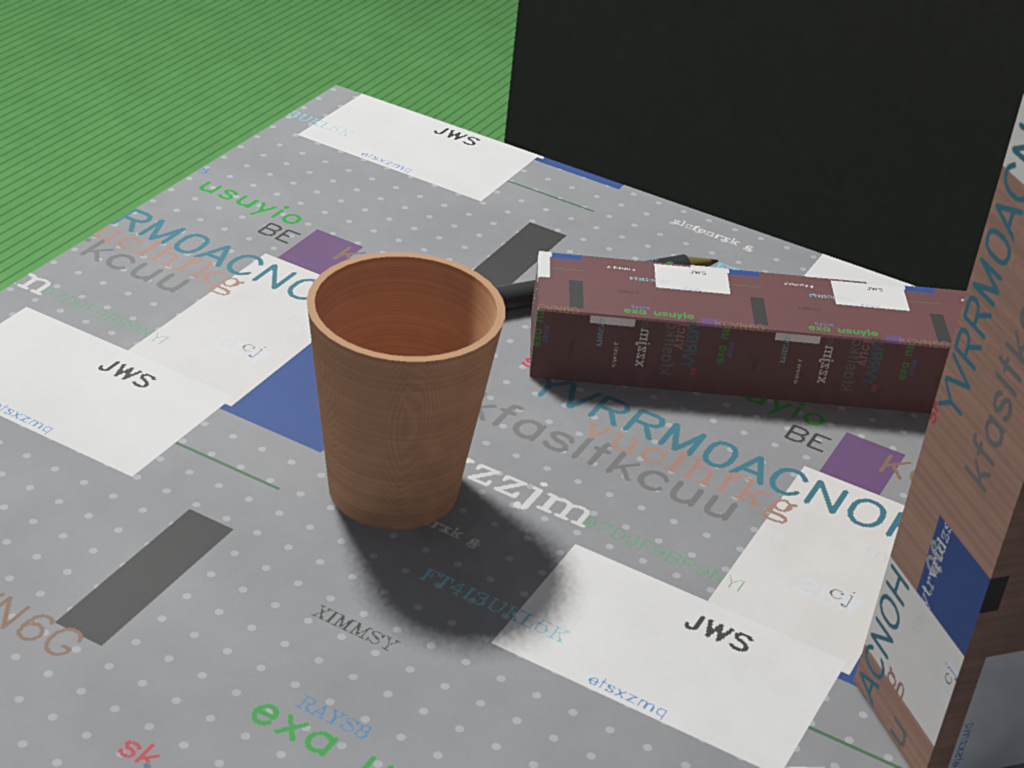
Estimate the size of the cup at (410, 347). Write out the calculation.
Real size: about 10.7 cm
Opposite edges: (399, 252), (431, 522)
Size in pixels = sqrt((431 - 399)^2 + (522 - 252)^2) = 272 px
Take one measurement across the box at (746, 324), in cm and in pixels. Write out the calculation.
Real size: about 6.0 cm
Opposite edges: (740, 395), (751, 271)
Size in pixels = sqrt((751 - 740)^2 + (395 - 271)^2) = 124 px
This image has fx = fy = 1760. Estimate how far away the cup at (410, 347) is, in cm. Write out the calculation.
Depth = focal length * real size / size in pixels = 1760 * 10.7 / 272 = 69.2 cm
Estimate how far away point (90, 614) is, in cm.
63.8
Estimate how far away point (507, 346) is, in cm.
80.4
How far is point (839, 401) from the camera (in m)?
0.789
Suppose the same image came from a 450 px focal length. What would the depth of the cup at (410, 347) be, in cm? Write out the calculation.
Depth = focal length * real size / size in pixels = 450 * 10.7 / 272 = 17.7 cm
